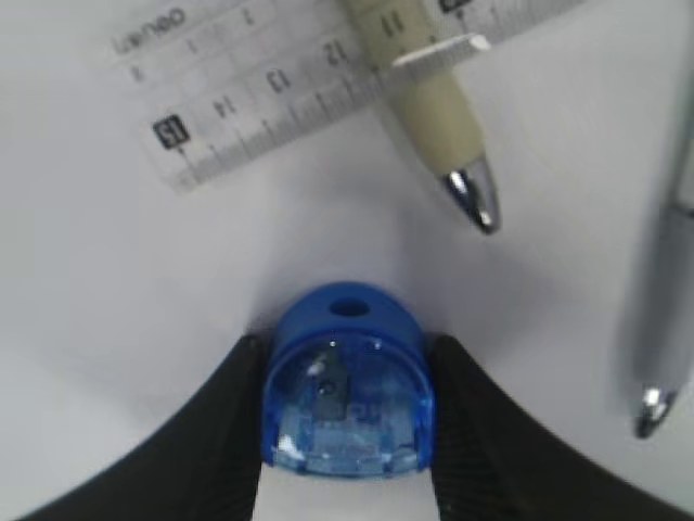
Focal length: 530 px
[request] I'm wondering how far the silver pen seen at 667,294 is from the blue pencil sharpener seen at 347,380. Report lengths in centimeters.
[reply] about 6.7 centimetres
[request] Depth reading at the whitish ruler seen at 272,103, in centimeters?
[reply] about 8.9 centimetres
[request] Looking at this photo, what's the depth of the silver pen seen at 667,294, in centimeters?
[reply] about 10.8 centimetres
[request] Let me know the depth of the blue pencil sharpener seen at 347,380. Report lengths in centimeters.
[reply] about 10.2 centimetres
